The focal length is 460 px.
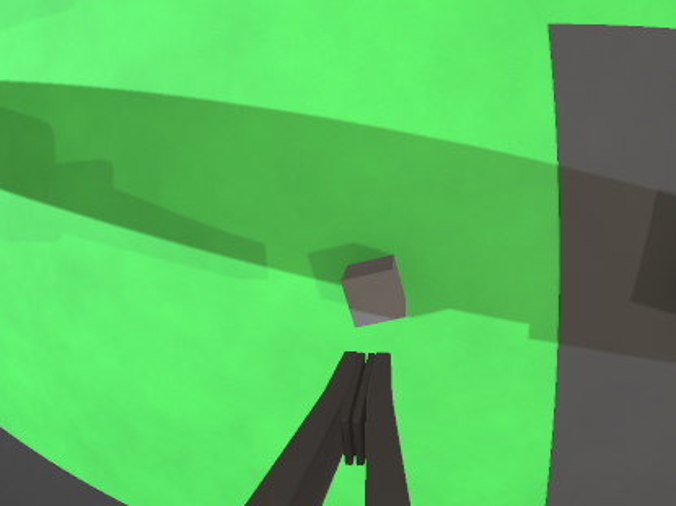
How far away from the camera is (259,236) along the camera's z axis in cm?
21.5

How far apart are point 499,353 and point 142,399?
20.7 cm

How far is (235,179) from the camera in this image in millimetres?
210

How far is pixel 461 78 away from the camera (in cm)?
18.2

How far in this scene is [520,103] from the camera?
0.180m

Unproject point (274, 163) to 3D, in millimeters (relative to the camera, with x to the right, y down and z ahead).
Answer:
(-29, -40, 205)

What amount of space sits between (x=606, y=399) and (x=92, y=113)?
314 millimetres

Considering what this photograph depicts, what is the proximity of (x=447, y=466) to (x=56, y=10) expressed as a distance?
336 mm

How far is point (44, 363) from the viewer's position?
266 millimetres

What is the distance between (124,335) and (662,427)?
31.8 cm

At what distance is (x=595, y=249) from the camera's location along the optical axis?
0.192m

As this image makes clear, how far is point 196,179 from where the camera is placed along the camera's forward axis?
0.698ft

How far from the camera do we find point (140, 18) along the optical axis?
19.6 cm

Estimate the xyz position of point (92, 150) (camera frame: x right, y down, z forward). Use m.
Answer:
(-0.133, -0.050, 0.218)
